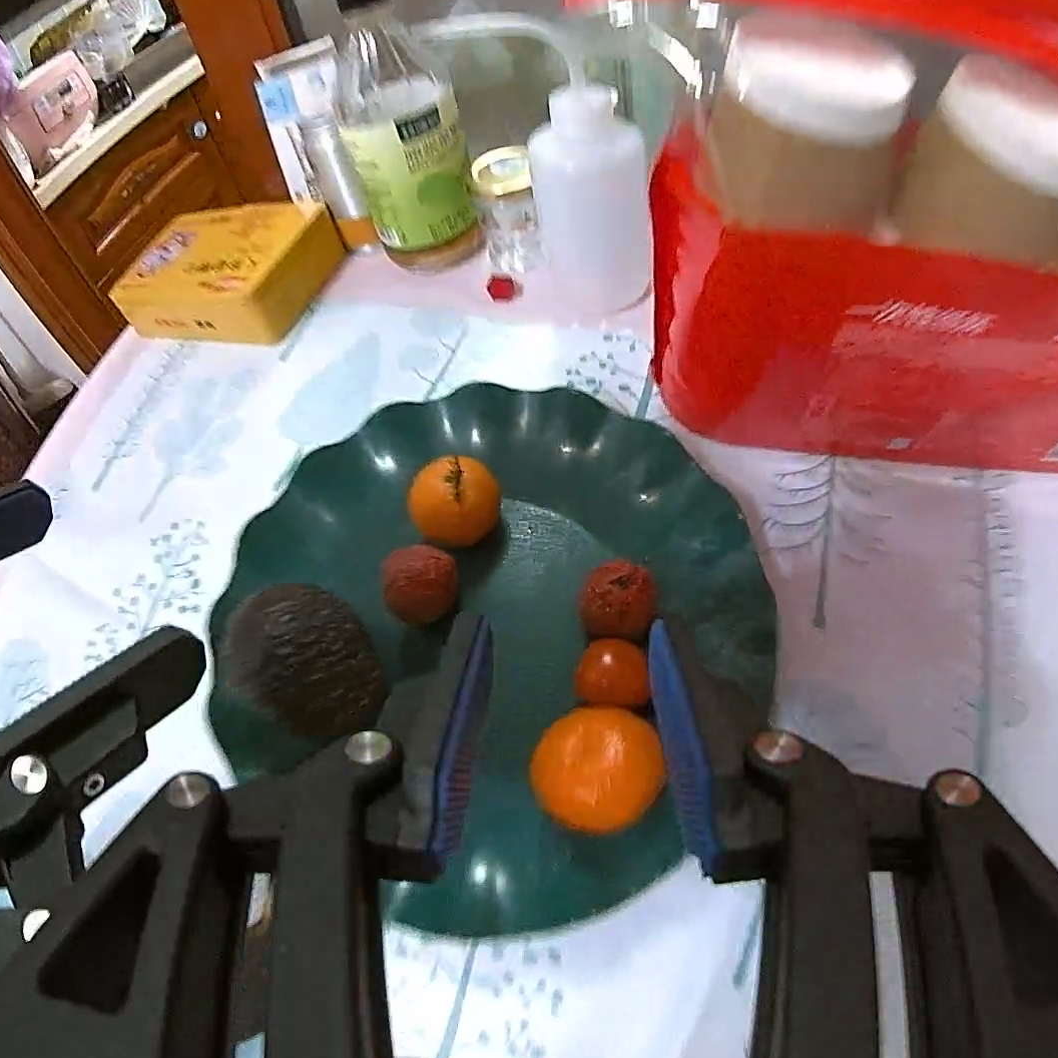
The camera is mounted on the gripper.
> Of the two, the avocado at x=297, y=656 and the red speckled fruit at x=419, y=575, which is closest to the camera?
the avocado
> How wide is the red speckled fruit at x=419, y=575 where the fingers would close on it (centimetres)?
approximately 3.0 centimetres
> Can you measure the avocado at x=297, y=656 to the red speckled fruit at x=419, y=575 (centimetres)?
approximately 5.8 centimetres
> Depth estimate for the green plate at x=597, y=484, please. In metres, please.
approximately 0.269 metres
